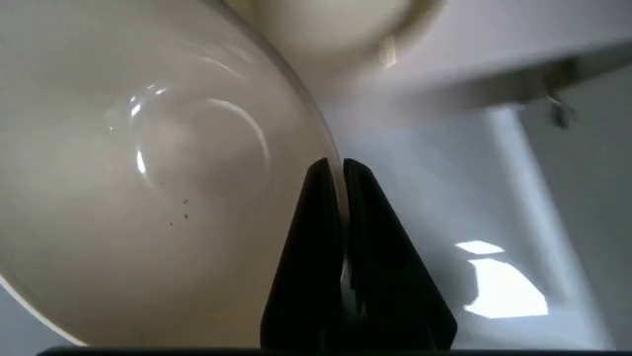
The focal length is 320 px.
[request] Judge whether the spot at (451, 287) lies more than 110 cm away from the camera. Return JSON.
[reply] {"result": false}
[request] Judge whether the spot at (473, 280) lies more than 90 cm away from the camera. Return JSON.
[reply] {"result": false}
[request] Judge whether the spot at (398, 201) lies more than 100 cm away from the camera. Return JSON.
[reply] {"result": false}
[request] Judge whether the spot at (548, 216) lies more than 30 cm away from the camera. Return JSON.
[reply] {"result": true}
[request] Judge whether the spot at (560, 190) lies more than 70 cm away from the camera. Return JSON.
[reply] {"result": false}
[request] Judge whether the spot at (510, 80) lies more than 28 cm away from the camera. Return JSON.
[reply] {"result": true}
